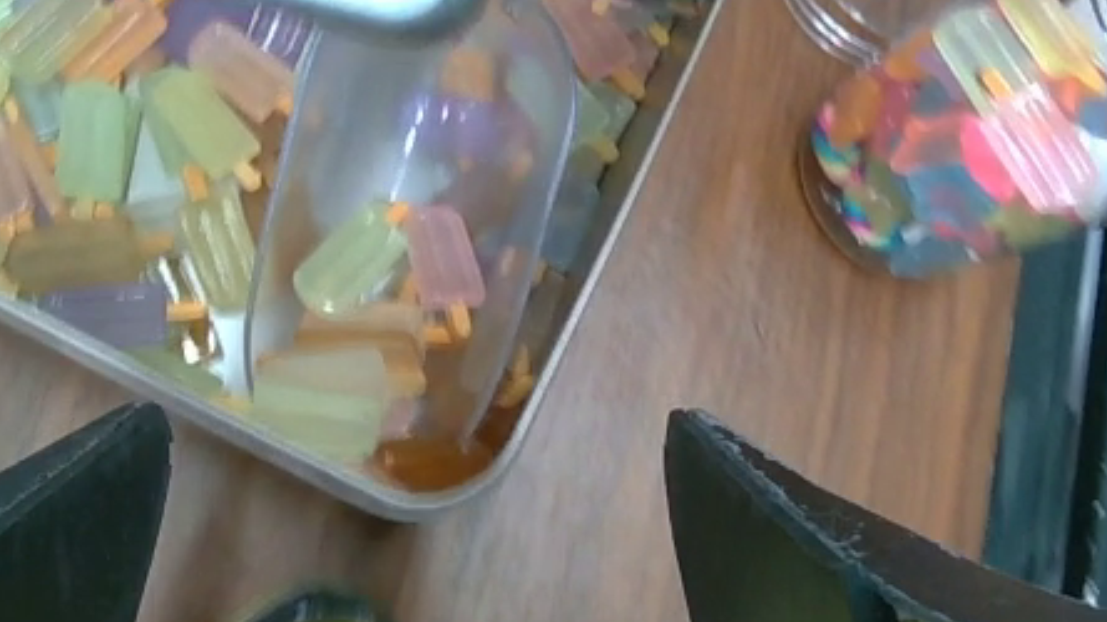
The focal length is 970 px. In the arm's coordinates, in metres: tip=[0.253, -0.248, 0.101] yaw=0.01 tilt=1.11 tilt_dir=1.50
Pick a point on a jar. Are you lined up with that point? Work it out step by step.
Jar: pixel (1068, 98)
Going straight down, the gripper lands at: (376, 462)
Error right in the picture ≈ 0.138 m
Error up in the picture ≈ 0.072 m
Picture right, in the arm's axes = (cos(yaw), sin(yaw)) = (cos(0.01), sin(0.01)) = (1.000, 0.010)
Picture up, in the arm's axes = (-sin(yaw), cos(yaw)) = (-0.010, 1.000)
Move = error right × picture right + error up × picture up = 0.138 × (1.000, 0.010) + 0.072 × (-0.010, 1.000) = (0.137, 0.073) m
New position = tip + move = (0.253, -0.248) + (0.137, 0.073) = (0.390, -0.175) m
Distance to move = √(0.137² + 0.073²) = 0.155 m
Lined up (within 0.02 m)? 0.155 ≥ 0.02, so no
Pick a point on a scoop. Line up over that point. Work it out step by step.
Scoop: pixel (371, 143)
Going straight down, the gripper lands at: (376, 462)
Error right in the picture ≈ -0.002 m
Error up in the picture ≈ 0.079 m
Picture right, in the arm's axes = (cos(yaw), sin(yaw)) = (cos(0.01), sin(0.01)) = (1.000, 0.010)
Picture up, in the arm's axes = (-sin(yaw), cos(yaw)) = (-0.010, 1.000)
Move = error right × picture right + error up × picture up = -0.002 × (1.000, 0.010) + 0.079 × (-0.010, 1.000) = (-0.003, 0.079) m
New position = tip + move = (0.253, -0.248) + (-0.003, 0.079) = (0.250, -0.169) m
Distance to move = √((-0.003)² + 0.079²) = 0.079 m
Lined up already (within 0.02 m)? 0.079 ≥ 0.02, so no
